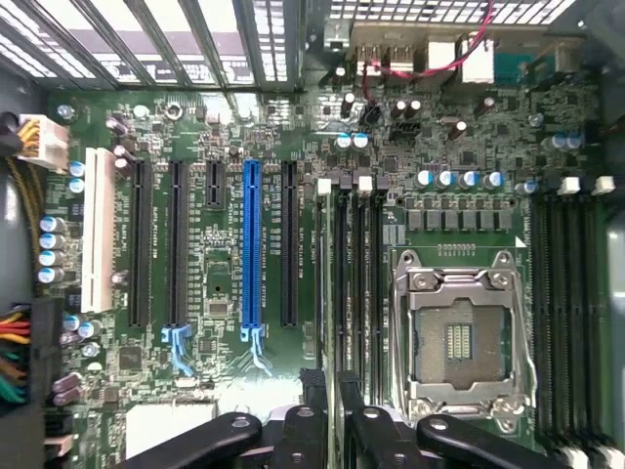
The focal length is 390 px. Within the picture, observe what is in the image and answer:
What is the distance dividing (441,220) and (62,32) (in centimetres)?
20.8

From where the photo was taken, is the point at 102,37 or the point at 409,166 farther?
the point at 409,166

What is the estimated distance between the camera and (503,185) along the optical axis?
226 mm

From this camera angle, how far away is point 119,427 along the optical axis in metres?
0.21

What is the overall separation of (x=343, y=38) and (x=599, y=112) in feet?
0.54

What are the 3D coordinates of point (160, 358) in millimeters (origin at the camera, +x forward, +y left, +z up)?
(213, 84, -66)

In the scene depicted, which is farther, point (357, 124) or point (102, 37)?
point (357, 124)

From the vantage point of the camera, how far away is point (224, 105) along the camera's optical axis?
0.728 ft

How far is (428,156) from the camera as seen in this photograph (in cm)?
22.5

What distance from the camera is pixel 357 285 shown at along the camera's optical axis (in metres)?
0.22

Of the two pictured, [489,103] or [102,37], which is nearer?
[102,37]

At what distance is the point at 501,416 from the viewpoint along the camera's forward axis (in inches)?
8.43

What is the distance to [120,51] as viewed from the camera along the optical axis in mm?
182

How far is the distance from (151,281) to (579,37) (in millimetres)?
267

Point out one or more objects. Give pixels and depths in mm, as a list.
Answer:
- motherboard (439, 117): 227 mm

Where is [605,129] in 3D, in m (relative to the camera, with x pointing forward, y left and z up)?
(0.218, -0.169, 0.063)

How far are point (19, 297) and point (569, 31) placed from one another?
1.053ft

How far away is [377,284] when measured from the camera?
218 mm
